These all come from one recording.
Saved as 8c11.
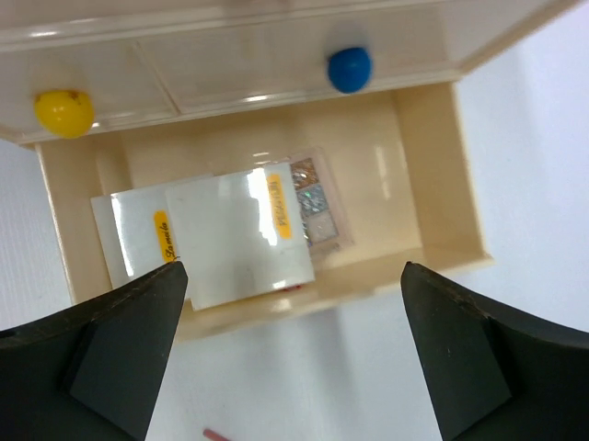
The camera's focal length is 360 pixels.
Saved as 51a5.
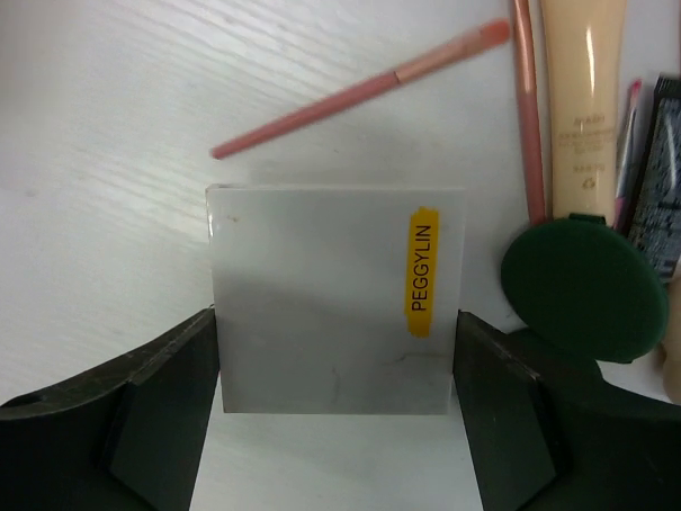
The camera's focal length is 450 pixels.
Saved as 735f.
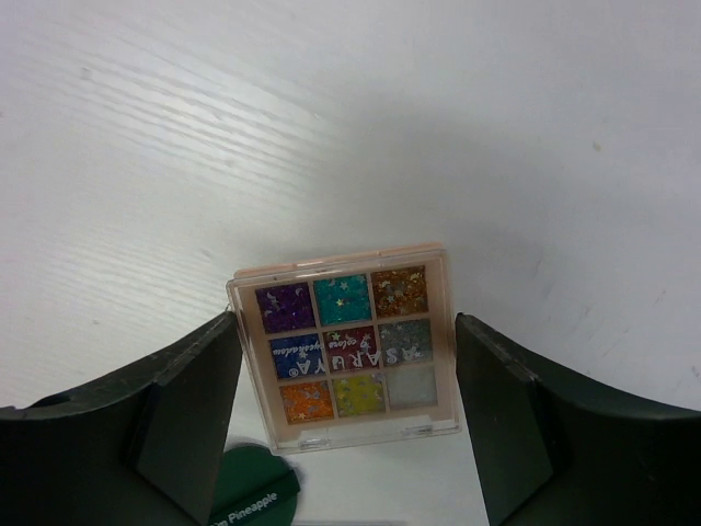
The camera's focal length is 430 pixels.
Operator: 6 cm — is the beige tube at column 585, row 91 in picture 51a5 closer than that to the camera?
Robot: no
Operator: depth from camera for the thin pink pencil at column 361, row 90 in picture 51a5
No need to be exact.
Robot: Around 15 cm.
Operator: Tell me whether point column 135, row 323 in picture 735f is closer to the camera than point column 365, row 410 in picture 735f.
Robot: no
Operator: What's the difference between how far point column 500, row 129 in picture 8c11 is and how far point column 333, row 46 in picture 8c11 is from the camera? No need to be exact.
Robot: It's 15 cm farther away.
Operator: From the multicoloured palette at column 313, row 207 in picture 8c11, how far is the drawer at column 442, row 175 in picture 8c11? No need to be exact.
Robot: About 9 cm apart.
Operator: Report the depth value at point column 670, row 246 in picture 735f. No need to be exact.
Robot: It's about 19 cm away.
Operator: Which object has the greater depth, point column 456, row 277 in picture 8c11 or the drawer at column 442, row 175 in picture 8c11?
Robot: Point column 456, row 277 in picture 8c11 is deeper.
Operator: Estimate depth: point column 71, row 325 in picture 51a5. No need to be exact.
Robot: Estimated at 17 cm.
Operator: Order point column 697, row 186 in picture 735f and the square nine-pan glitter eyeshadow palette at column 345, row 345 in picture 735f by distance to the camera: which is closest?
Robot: The square nine-pan glitter eyeshadow palette at column 345, row 345 in picture 735f is closest.
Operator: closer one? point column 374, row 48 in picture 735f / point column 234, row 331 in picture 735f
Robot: Point column 234, row 331 in picture 735f is nearer.
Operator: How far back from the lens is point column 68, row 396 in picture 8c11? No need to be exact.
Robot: 7 cm.
